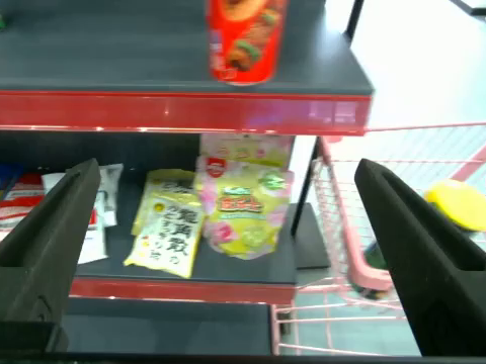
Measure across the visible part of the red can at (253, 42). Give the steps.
Real size ≈ 6.4 cm
Endpoints: (210, 42), (278, 42)
Size in the image = 278 - 210 = 68 px
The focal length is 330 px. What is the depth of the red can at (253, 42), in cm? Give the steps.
Distance from the camera = focal length · real size / size in the image = 330 · 6.4 / 68 = 31.1 cm
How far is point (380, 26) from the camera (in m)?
2.724
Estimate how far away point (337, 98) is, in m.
0.326
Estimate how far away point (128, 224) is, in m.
0.726
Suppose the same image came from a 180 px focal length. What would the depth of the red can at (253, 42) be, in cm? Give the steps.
Distance from the camera = focal length · real size / size in the image = 180 · 6.4 / 68 = 16.9 cm
